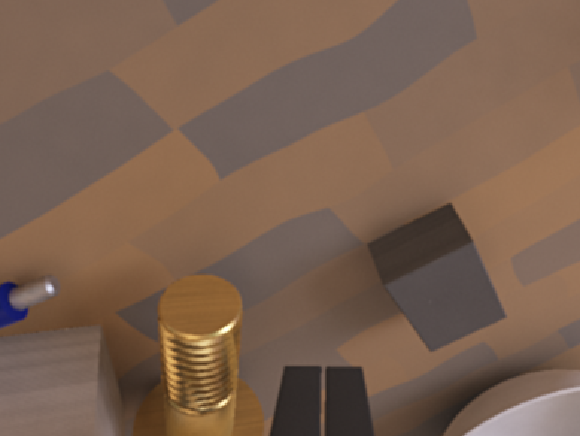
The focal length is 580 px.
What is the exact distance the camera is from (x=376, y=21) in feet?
0.381

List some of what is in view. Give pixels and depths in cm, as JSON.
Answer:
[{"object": "block", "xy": [437, 278], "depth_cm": 15.3}, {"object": "bolt", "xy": [199, 384], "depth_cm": 14.5}, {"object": "bowl", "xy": [537, 424], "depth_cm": 26.7}, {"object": "cube", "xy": [2, 406], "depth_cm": 14.7}]

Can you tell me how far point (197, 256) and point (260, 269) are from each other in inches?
0.73

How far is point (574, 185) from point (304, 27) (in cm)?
9.8

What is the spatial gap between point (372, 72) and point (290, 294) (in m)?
0.075

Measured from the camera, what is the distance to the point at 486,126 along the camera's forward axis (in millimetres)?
141

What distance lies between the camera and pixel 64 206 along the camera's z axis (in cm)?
13.5

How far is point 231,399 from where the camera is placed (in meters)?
0.159

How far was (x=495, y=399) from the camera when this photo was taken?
0.218 m

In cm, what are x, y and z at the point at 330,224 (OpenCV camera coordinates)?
(1.1, 0.2, 15.5)

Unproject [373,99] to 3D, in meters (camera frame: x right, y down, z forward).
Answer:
(0.019, -0.027, 0.129)

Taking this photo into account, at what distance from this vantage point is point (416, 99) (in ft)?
0.431

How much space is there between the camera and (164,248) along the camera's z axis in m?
0.150

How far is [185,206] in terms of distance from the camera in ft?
0.464
